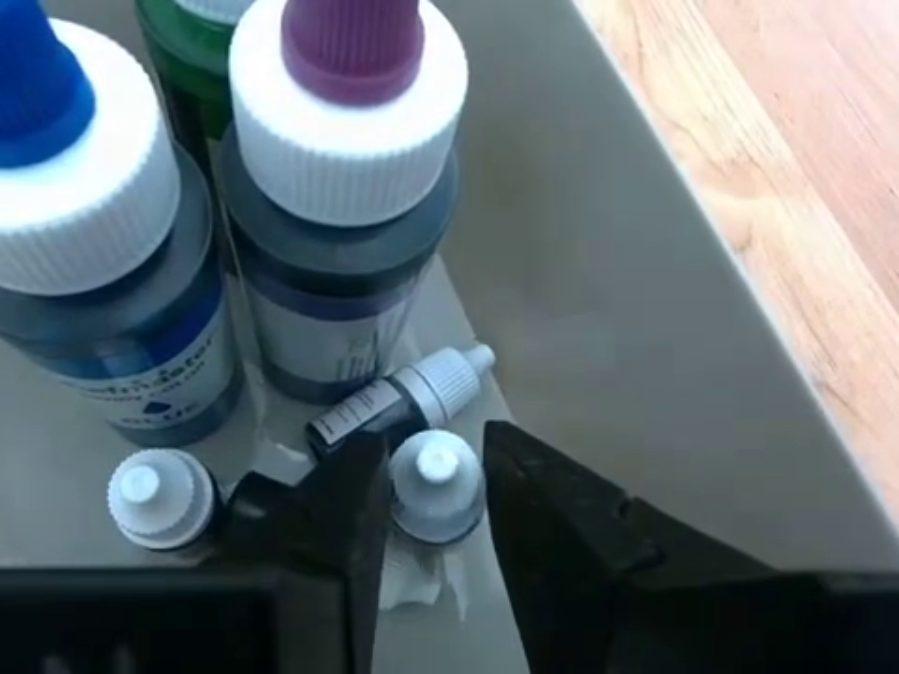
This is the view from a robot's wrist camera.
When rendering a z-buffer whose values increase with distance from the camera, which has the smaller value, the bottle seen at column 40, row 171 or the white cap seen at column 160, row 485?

The bottle.

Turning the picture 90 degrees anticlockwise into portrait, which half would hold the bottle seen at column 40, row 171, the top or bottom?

Bottom.

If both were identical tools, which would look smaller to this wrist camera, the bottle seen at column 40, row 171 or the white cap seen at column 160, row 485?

The white cap.

